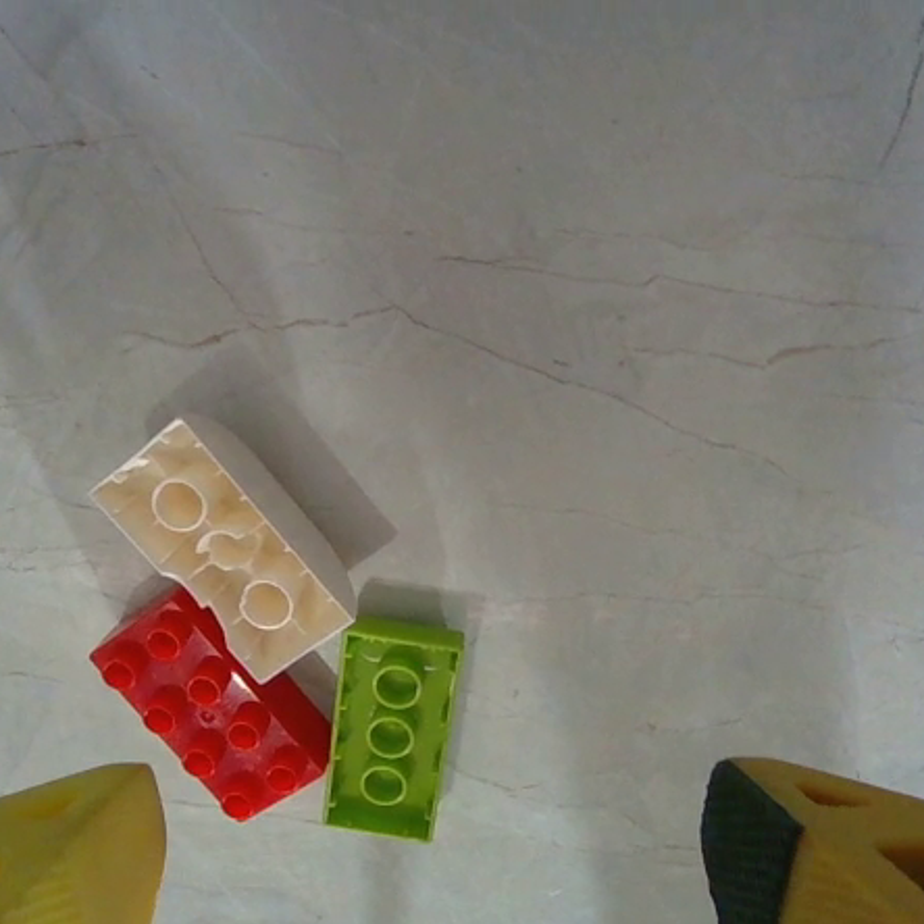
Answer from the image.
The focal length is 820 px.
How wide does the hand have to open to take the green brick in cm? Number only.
3.2
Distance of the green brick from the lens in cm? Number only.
21.4
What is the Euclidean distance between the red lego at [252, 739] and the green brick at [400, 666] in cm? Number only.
4.3
